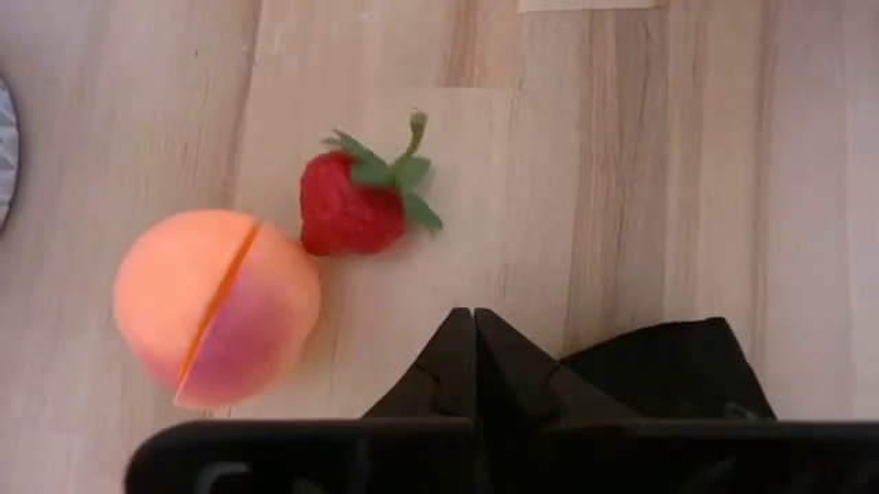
Horizontally in the photo, is the path from the peach-coloured ball to the strawberry at (x=361, y=205) to the right or to the left?
=> right
Taking the peach-coloured ball as the starting point, is the strawberry at (x=361, y=205) up or down in the frame?
=> up
